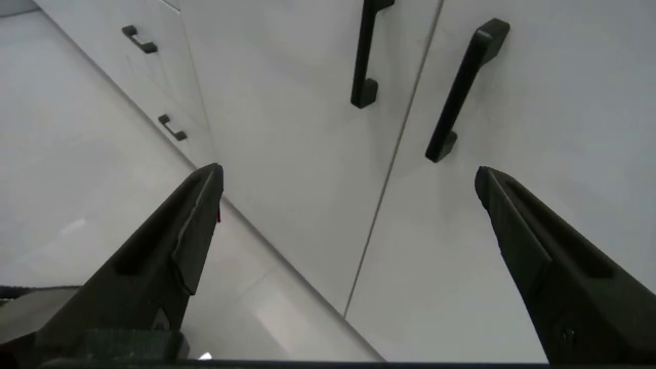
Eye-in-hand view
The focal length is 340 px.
Prompt: Check whether the distance from the camera to the surface at 467,204 is below 20 inches.
[1] Yes
[2] No
Response: [1]

Prompt: Which lies at a shorter distance from the camera: the surface at 601,120 or the surface at 470,244?
[1] the surface at 601,120
[2] the surface at 470,244
Response: [1]

Prompt: Does the surface at 392,68 lie beyond 4.5 inches of the camera?
[1] No
[2] Yes
Response: [2]

Prompt: Any idea how far the surface at 392,68 is from the surface at 467,204?
[1] 3 inches
[2] 5 inches
Response: [2]

Prompt: How far back from the lens is the surface at 151,291?
[1] 3 inches
[2] 2 inches
[3] 7 inches
[4] 4 inches
Response: [1]

